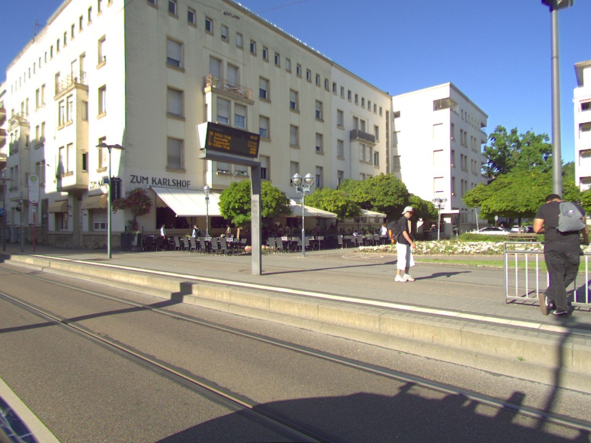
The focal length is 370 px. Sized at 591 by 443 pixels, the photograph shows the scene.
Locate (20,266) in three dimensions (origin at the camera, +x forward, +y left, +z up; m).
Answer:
(14.70, 11.15, -1.78)

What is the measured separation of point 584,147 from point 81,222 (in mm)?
47904

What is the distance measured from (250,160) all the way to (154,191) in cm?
1555

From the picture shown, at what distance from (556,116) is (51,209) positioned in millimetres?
32808

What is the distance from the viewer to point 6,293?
866cm

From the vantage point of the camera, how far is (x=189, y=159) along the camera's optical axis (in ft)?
83.4

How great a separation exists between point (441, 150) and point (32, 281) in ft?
147

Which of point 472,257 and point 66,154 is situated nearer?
point 472,257

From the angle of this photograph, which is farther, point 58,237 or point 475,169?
point 475,169

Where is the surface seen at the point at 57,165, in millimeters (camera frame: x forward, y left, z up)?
(27109, 17764, 4046)

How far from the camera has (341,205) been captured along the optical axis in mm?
26777

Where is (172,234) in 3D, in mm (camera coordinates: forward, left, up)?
(24201, 8149, -848)

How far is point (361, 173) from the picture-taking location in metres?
42.0

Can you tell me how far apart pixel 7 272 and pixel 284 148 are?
23.5 m

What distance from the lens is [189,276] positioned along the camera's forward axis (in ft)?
30.0

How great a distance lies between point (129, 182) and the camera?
72.5 feet

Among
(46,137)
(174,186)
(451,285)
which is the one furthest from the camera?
(46,137)

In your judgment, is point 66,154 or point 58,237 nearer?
point 66,154

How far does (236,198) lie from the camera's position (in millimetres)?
19991

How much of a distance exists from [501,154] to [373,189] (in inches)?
1887

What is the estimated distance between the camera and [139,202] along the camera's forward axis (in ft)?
70.8

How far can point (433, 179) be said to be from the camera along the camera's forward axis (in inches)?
1830

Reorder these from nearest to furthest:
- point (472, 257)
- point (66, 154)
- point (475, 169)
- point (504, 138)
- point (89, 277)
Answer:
point (89, 277) < point (472, 257) < point (66, 154) < point (475, 169) < point (504, 138)
